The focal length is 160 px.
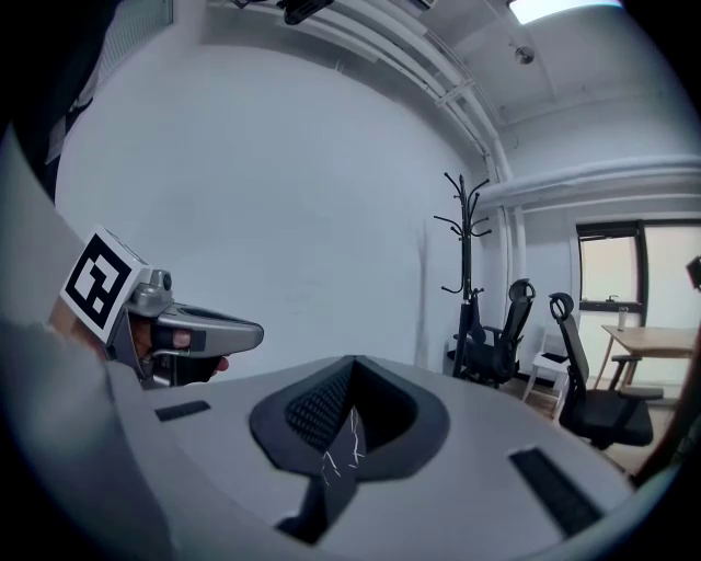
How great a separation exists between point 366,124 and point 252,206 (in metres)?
0.947

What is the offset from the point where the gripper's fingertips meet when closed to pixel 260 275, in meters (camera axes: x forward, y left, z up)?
(0.512, 0.385, 0.056)

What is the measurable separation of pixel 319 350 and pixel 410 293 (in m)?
0.671

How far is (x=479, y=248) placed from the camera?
1.677 m

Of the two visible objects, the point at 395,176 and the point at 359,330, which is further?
the point at 395,176

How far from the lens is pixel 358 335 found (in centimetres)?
86.0

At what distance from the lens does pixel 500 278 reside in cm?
150.0

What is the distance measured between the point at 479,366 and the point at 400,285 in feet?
3.189

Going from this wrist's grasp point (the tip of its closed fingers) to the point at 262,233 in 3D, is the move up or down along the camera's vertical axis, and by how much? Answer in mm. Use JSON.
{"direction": "up", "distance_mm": 230}

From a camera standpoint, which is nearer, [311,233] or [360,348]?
[311,233]

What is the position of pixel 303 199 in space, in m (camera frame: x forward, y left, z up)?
(0.707, 0.242, 0.356)

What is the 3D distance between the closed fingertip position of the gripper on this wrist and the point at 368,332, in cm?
83.1

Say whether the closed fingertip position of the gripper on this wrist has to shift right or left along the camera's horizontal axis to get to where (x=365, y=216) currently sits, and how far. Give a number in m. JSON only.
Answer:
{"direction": "right", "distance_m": 0.059}

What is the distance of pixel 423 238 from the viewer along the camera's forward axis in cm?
113.2

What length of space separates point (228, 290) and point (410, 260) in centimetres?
101.5

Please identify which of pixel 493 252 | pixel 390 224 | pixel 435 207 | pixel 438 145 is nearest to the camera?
pixel 390 224

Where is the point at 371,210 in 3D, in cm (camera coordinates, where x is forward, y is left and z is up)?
(89.9, -9.1, 37.3)

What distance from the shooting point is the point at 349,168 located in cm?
82.7

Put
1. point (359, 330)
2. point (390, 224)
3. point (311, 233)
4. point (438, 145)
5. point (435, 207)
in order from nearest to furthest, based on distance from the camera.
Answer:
1. point (311, 233)
2. point (359, 330)
3. point (390, 224)
4. point (435, 207)
5. point (438, 145)

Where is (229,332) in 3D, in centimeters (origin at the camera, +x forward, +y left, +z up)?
(11.8, 11.0, -4.9)

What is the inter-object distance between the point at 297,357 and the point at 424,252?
104.3 cm

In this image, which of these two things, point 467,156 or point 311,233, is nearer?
point 311,233

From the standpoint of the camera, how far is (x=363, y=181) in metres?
0.871

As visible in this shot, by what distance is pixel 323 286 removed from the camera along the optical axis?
761mm

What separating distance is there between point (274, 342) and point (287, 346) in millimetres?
62

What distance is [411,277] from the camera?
1.064 m

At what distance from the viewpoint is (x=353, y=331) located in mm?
842
